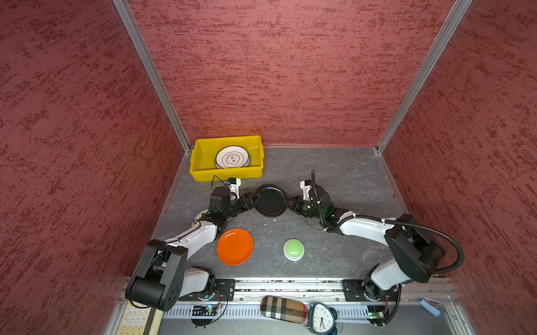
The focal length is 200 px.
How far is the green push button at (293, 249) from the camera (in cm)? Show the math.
Endpoints: (293, 238), (293, 260)
Actual span ~ 8.7 cm
Span in the image = 260 - 238 = 22 px
Depth = focal length * actual span / span in the image = 200 * 8.7 / 22 = 79.1 cm
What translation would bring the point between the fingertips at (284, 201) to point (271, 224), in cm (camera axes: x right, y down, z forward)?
-5.6, 11.6, 5.7
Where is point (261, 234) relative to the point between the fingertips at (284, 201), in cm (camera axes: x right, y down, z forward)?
-9.9, 15.4, 2.2
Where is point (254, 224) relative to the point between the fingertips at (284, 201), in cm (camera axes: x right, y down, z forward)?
-13.4, 11.5, 5.2
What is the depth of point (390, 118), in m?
1.133
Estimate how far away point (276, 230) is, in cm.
90.7
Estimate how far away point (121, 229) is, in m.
0.743
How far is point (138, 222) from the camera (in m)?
0.841
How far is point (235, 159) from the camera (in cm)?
112.6
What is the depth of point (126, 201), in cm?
76.4
